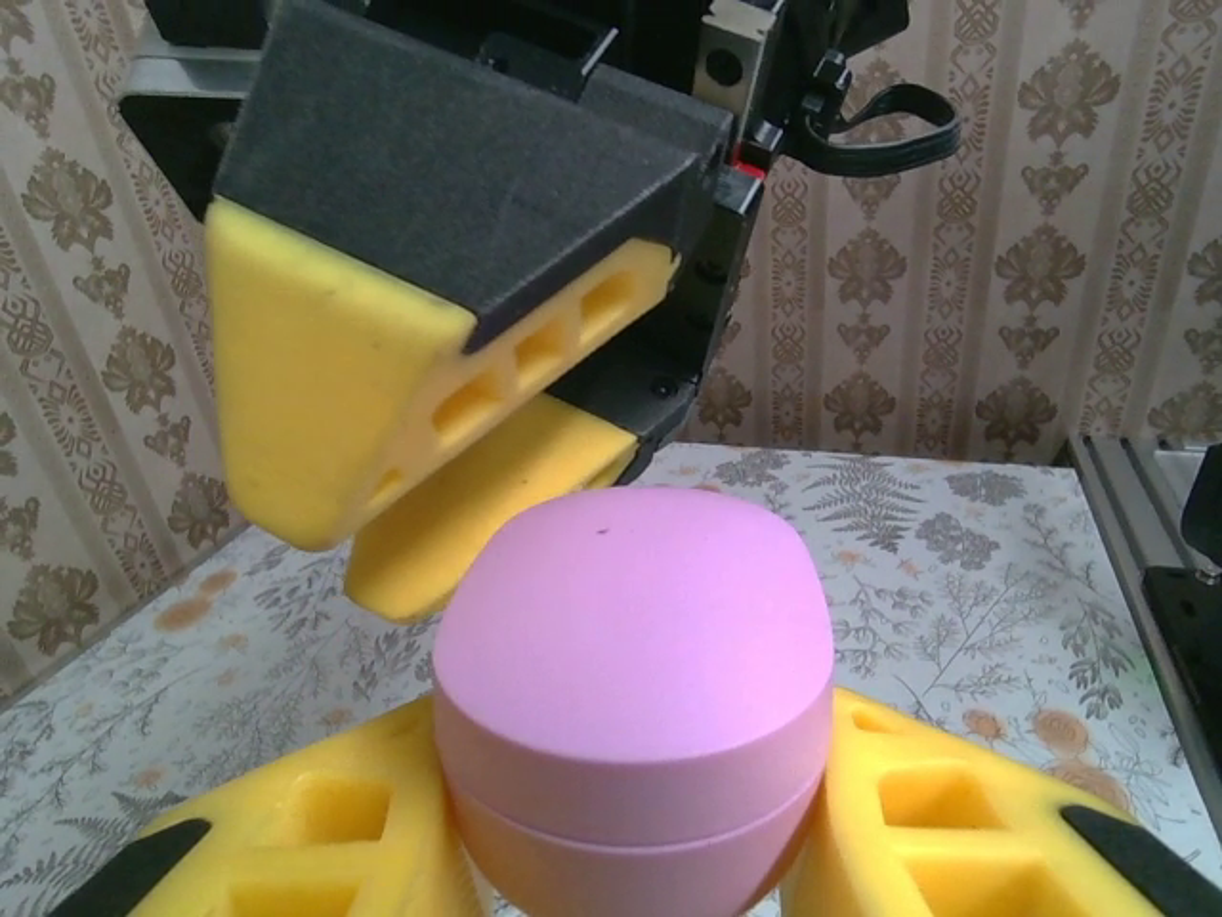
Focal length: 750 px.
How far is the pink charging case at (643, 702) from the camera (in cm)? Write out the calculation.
Actual size: about 3.5 cm
Edges: (436, 702), (831, 702)
Size in pixels = 831 - 436 = 395 px
Depth = focal length * actual size / size in pixels = 750 * 3.5 / 395 = 6.6 cm
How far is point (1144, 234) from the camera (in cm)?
59.0
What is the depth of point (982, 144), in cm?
59.8
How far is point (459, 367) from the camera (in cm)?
8.3
